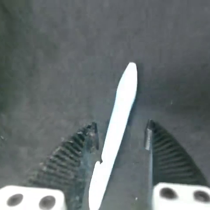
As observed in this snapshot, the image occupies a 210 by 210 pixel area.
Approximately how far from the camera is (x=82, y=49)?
120 mm

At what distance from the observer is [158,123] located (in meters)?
0.141

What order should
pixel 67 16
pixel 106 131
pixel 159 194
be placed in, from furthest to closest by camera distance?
pixel 106 131 > pixel 67 16 > pixel 159 194

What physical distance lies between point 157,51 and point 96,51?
0.036 m

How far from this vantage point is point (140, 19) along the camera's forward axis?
107 millimetres

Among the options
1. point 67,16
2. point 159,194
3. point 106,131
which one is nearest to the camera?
point 159,194

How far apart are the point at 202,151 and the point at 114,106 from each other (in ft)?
0.255

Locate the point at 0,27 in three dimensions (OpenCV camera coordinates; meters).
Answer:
(-0.061, -0.045, 0.119)

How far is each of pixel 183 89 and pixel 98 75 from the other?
2.21 inches

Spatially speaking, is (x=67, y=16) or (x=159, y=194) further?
(x=67, y=16)

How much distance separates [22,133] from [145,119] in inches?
3.78

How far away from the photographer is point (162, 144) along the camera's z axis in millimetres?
106

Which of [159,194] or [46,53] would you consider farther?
[46,53]

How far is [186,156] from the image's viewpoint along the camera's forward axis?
0.316 feet

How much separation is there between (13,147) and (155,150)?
0.402 feet

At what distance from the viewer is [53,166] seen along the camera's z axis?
0.095m

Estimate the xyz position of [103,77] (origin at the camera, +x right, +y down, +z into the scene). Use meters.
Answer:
(-0.001, -0.018, 0.128)

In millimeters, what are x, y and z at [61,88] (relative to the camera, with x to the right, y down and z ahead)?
(-29, -11, 135)

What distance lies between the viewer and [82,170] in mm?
101

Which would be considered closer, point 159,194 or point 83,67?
point 159,194

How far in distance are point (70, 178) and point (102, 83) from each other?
0.208 feet

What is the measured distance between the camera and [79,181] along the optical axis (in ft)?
0.315

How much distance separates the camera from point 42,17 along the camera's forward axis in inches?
4.45
